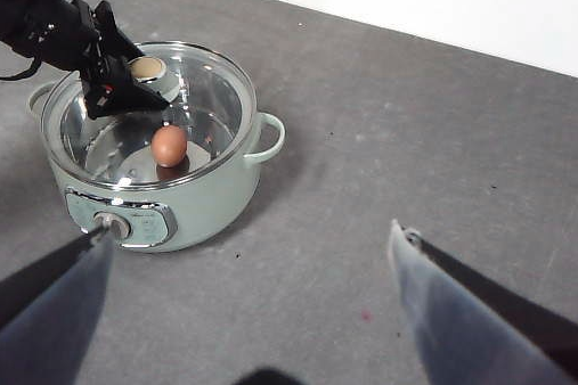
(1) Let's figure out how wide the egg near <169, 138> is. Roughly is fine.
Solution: The span of the egg near <169, 138> from edge to edge is 0.04 m.
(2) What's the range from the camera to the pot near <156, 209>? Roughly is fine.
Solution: From the lens, the pot near <156, 209> is about 0.51 m away.
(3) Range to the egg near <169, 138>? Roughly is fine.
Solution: From the look of it, the egg near <169, 138> is 0.60 m from the camera.
